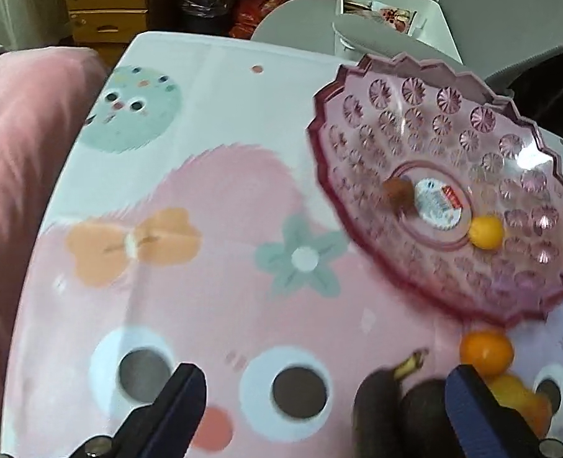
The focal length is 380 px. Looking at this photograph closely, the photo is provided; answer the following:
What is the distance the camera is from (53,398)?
0.228 metres

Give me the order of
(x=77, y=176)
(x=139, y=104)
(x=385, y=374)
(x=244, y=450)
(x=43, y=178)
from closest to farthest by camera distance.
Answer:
(x=244, y=450)
(x=385, y=374)
(x=77, y=176)
(x=139, y=104)
(x=43, y=178)

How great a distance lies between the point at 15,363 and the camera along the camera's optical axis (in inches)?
9.17

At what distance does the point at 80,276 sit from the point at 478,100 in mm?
419

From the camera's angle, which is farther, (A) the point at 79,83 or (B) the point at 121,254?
(A) the point at 79,83

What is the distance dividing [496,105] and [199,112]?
0.311 metres

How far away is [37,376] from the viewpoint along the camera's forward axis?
9.14 inches

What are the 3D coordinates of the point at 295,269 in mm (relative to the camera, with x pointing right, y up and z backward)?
(11, -32, -301)

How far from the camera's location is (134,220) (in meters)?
0.300

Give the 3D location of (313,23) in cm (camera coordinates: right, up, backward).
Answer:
(6.1, 47.8, -79.6)

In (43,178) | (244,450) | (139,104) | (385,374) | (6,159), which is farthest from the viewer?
(43,178)

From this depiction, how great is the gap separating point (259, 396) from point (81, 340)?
0.141 meters

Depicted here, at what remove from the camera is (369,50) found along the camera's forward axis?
415 mm

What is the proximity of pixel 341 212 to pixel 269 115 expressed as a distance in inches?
6.51

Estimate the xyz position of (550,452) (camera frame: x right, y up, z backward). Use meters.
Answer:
(0.060, -0.049, -0.059)

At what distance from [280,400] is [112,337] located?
133 millimetres

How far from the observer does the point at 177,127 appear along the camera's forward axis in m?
0.348

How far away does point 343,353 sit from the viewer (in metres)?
0.275

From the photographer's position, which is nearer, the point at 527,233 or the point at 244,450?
the point at 244,450

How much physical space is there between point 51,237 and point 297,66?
0.311 meters

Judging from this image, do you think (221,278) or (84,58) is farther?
(84,58)

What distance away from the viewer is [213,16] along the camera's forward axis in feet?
4.198

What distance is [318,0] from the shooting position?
33.51 inches
